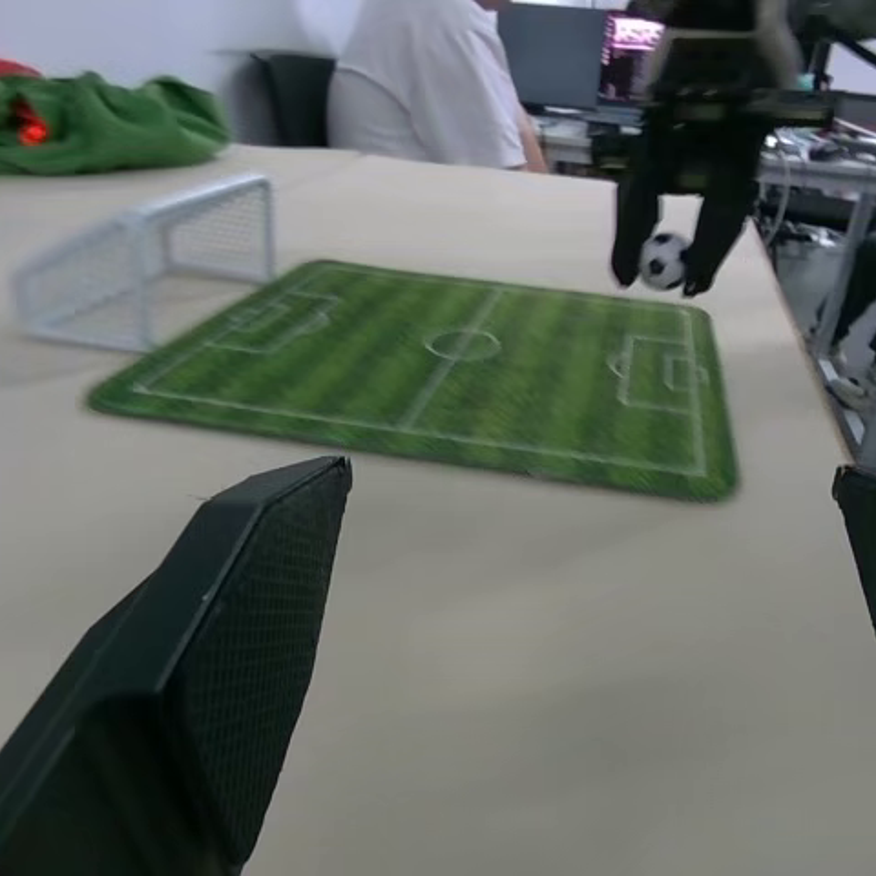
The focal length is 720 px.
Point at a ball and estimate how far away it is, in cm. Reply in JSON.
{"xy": [665, 261], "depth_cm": 32.7}
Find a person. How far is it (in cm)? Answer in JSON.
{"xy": [433, 84], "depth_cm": 113.0}
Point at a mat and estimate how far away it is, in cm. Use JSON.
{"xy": [453, 356], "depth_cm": 31.2}
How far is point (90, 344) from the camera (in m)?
0.298
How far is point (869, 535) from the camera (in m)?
0.093
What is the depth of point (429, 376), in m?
0.291
